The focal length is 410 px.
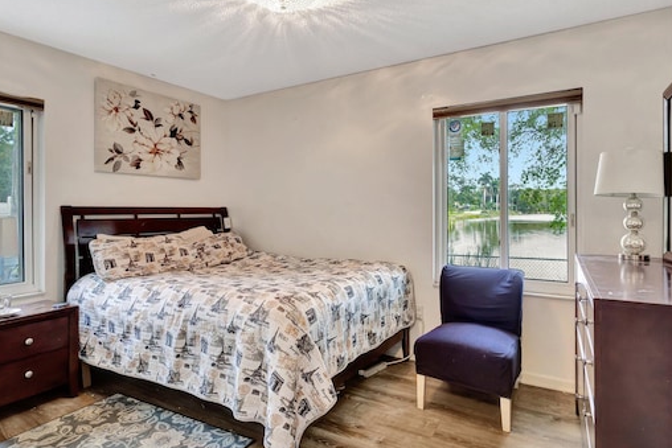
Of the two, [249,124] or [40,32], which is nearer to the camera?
[40,32]

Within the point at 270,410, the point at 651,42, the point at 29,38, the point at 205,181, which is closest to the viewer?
the point at 270,410

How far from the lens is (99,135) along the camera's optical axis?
3.33 meters

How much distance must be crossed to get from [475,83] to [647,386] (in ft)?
7.93

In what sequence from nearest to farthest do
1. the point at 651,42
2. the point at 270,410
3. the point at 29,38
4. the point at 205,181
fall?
the point at 270,410 → the point at 651,42 → the point at 29,38 → the point at 205,181

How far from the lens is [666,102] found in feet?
7.35

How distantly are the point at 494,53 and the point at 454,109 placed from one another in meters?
0.47

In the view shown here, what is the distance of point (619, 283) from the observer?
150cm

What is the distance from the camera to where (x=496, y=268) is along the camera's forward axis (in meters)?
2.90

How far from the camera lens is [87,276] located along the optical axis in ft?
10.0

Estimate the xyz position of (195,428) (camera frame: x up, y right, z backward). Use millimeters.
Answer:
(-1147, -788, -2386)

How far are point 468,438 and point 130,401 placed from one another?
82.5 inches

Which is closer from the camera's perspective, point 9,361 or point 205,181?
point 9,361

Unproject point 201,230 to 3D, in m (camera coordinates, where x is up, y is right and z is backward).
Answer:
(-0.06, -1.22, -3.80)

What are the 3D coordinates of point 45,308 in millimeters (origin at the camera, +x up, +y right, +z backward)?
(-543, -1872, -2751)

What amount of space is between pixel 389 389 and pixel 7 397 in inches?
91.0

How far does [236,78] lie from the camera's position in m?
3.74

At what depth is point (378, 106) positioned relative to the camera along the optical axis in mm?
3501

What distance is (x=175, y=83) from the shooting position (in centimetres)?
387

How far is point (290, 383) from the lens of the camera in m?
1.96

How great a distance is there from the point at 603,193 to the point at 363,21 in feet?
5.68

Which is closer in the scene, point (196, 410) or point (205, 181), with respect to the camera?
point (196, 410)

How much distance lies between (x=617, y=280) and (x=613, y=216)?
127 cm
